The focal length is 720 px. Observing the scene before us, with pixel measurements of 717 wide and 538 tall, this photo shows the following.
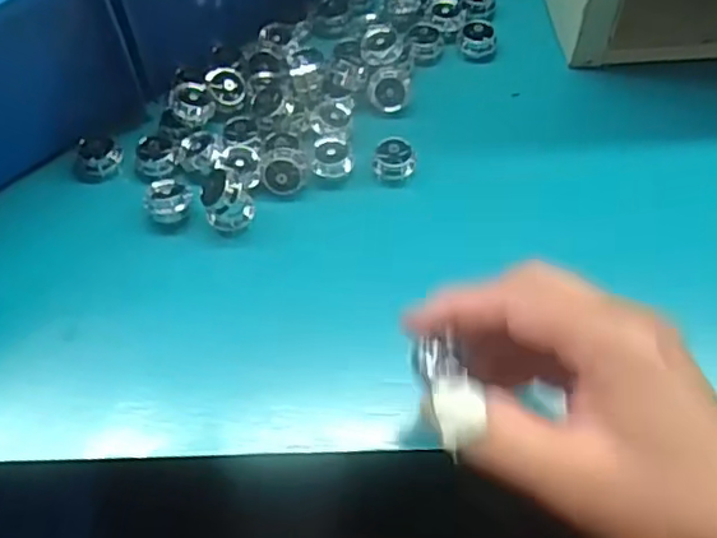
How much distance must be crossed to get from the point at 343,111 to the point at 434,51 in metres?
0.084

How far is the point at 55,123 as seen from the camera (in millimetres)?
399

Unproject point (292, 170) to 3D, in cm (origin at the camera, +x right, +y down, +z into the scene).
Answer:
(-3.5, -5.3, 38.4)

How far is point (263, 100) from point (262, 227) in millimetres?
75

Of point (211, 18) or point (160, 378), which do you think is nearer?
point (160, 378)

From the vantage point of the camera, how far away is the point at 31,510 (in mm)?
490

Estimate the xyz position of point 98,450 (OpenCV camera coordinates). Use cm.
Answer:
(-11.0, 7.7, 30.6)

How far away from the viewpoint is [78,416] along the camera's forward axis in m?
0.318

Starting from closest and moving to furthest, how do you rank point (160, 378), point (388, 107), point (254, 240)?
point (160, 378) → point (254, 240) → point (388, 107)

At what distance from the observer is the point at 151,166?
0.399 m

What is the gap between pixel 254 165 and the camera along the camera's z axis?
39.3cm

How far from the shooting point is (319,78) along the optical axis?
1.395 ft

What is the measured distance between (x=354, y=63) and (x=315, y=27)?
2.37 inches

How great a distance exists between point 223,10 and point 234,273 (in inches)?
6.97

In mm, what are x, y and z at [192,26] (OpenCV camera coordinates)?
(-99, -145, 428)

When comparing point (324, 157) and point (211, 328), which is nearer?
point (211, 328)

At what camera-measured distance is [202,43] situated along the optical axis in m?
0.442

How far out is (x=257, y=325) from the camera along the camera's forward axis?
356 mm

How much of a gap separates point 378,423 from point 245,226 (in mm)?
126

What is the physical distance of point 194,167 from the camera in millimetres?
397

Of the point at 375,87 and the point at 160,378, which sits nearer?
the point at 160,378

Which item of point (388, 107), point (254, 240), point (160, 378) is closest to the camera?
point (160, 378)

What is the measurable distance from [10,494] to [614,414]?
432mm
